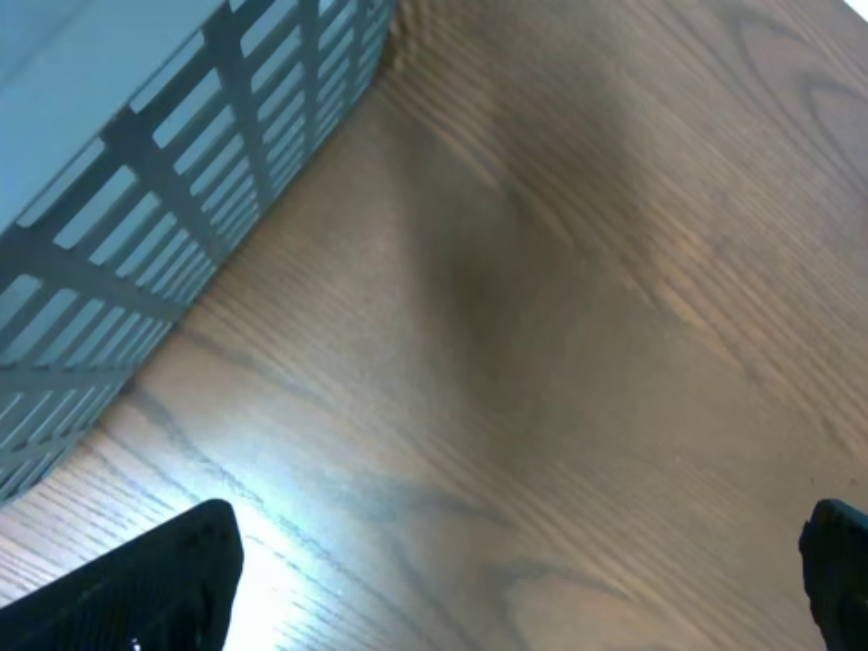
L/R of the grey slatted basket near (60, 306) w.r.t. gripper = Left
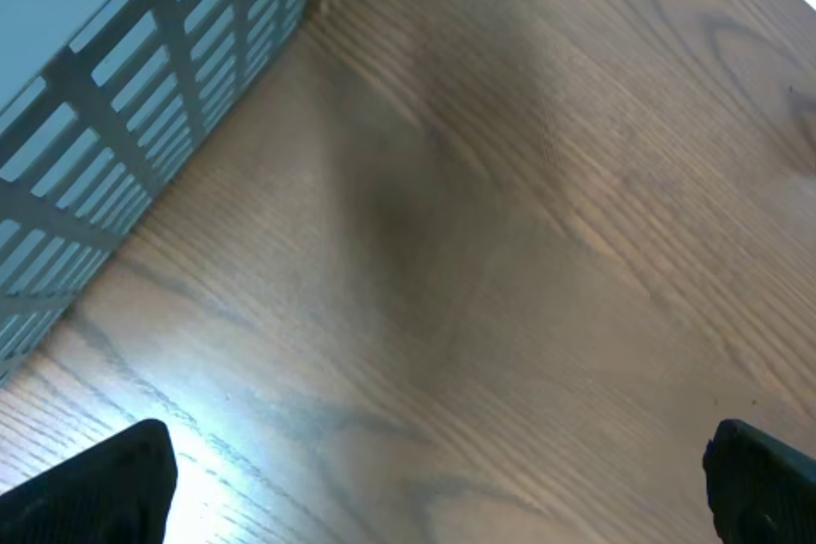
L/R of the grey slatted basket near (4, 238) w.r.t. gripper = Left
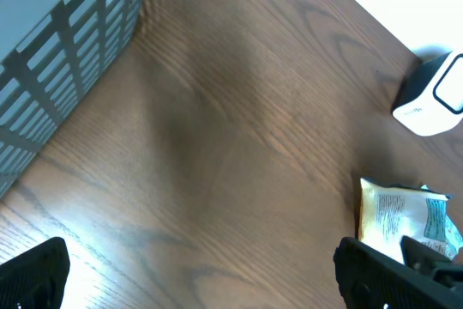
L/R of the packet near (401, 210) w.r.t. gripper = Right
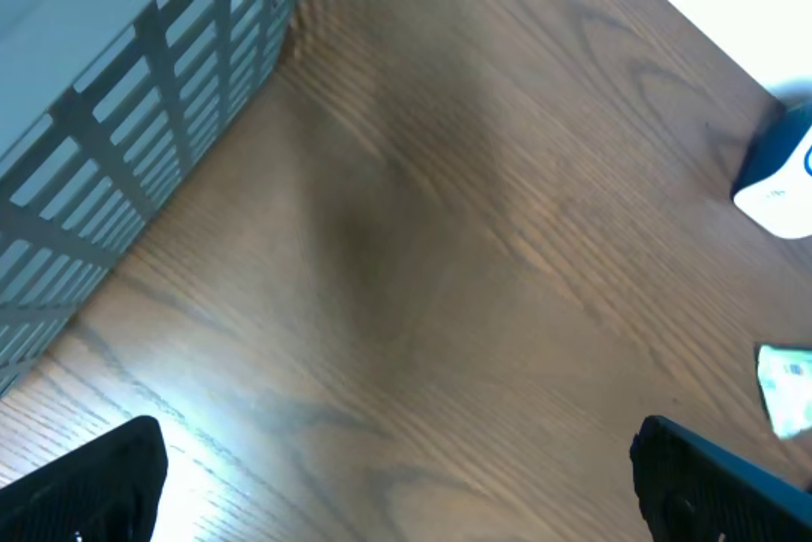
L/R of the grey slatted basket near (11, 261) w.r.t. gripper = Left
